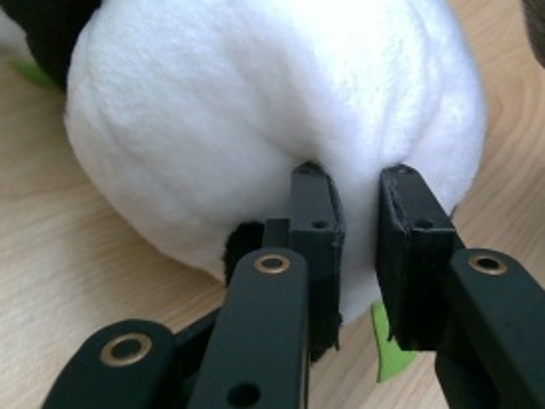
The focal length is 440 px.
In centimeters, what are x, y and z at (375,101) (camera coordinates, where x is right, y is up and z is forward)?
(2.3, 2.3, 9.5)

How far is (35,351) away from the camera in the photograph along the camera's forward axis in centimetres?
14.7

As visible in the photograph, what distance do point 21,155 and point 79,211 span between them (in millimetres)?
32

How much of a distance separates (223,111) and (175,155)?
1.7cm

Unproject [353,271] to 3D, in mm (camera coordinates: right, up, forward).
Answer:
(21, -17, 109)

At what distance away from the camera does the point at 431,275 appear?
80 millimetres

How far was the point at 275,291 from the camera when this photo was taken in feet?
0.219

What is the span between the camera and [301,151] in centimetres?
9.9

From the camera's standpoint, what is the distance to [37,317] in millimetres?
152

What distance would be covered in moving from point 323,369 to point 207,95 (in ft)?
0.409

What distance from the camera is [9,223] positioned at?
16.3cm

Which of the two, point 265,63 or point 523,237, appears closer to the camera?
point 265,63

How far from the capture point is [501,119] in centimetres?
30.9

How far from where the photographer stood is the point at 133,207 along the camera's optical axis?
12.4cm

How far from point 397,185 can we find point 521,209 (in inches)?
8.66

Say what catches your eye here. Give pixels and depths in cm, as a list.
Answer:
- white fur (285, 101): 9.4 cm

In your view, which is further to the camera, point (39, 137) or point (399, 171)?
point (39, 137)

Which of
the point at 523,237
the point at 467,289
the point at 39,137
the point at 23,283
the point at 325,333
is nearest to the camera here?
the point at 467,289
